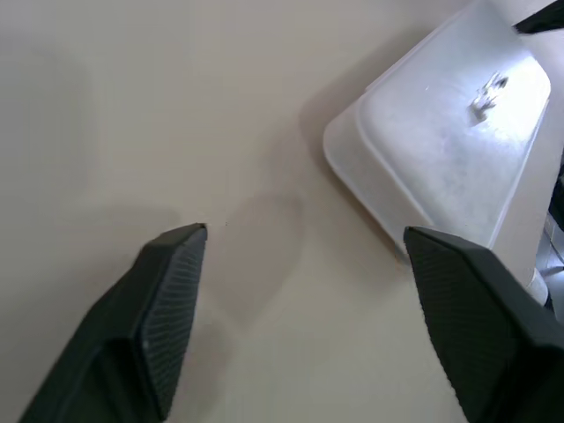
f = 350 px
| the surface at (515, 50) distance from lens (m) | 0.22 |
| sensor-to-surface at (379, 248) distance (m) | 0.16 |
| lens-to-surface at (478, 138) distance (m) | 0.17 |
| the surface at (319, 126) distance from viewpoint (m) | 0.17 |
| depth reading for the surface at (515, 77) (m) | 0.21 |
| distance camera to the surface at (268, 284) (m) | 0.13 |
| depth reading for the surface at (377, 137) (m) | 0.14 |
